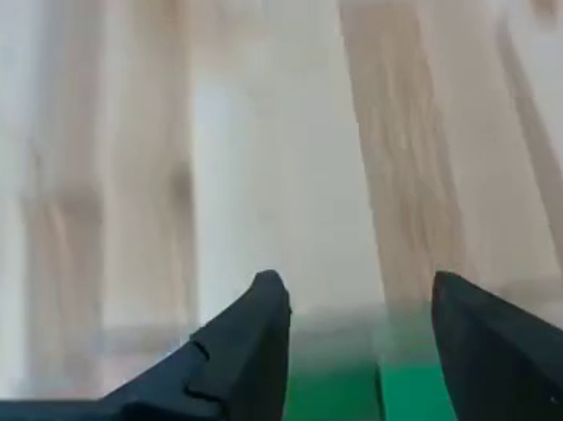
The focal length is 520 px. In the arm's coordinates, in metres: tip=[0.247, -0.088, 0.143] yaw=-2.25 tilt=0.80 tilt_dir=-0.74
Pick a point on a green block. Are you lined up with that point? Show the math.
Green block: at (412, 397)
Going straight down, the gripper lands at: (319, 384)
Offset right in the image ≈ 0.039 m
Offset up in the image ≈ -0.007 m
Image right, in the arm's axes = (cos(yaw), sin(yaw)) = (cos(-2.25), sin(-2.25)) = (-0.628, -0.778)
Image up, in the arm's axes = (-sin(yaw), cos(yaw)) = (0.778, -0.628)
Move = offset right · image right + offset up · image up = 0.039 · (-0.628, -0.778) + (-0.007) · (0.778, -0.628) = (-0.030, -0.026) m
Target = tip + move = (0.247, -0.088) + (-0.030, -0.026) = (0.217, -0.114) m
Distance to move = √((-0.030)² + (-0.026)²) = 0.040 m
Lined up (within 0.02 m)? 0.040 ≥ 0.02, so no
